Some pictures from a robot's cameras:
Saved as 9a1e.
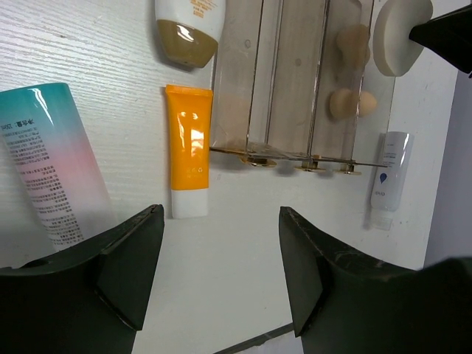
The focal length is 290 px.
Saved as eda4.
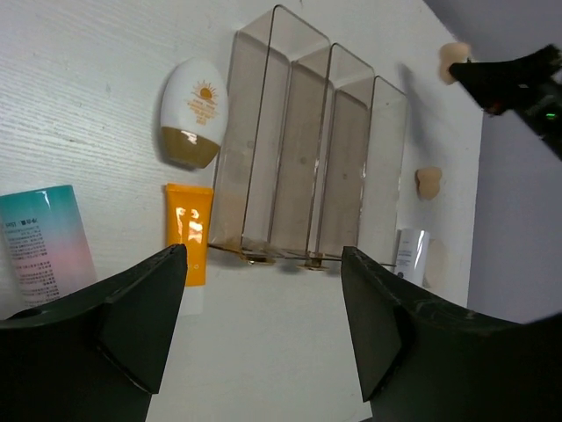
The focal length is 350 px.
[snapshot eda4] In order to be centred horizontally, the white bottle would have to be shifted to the right.
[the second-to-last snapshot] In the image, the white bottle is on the right.
